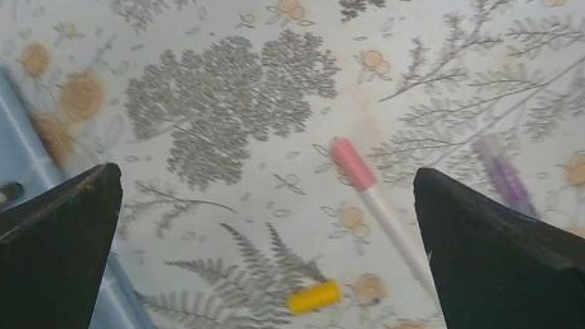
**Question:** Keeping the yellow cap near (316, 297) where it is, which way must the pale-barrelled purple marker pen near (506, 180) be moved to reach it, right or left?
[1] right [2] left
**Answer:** 2

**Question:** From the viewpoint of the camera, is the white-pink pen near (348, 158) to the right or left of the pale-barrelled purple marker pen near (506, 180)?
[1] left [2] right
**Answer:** 1

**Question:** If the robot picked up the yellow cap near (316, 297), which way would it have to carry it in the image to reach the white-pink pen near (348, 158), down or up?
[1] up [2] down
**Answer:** 1

